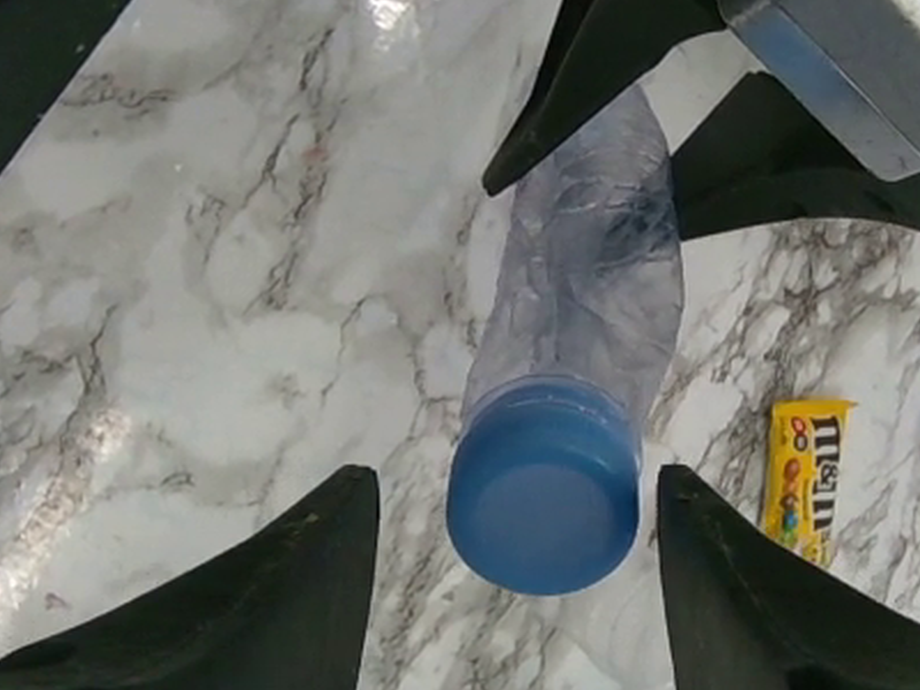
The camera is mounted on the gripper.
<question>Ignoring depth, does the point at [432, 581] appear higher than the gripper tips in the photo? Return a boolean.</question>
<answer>False.</answer>
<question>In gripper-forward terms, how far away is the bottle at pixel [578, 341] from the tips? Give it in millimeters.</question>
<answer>41 mm.</answer>
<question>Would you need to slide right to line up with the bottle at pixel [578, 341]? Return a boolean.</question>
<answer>True</answer>
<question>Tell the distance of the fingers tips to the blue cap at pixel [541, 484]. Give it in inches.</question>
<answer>0.3 in.</answer>
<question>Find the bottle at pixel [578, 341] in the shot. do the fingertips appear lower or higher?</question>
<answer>Lower.</answer>
